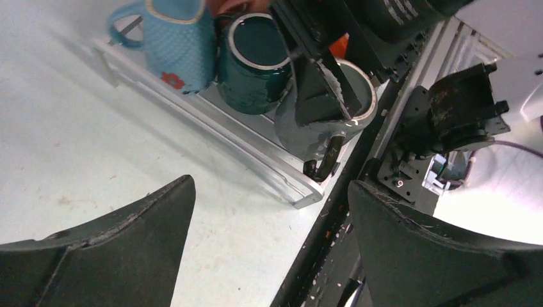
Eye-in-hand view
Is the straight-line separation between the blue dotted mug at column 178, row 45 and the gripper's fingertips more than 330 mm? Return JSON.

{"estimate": false}

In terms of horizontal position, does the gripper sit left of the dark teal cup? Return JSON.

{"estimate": false}

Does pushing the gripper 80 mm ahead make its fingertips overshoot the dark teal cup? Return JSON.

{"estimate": false}

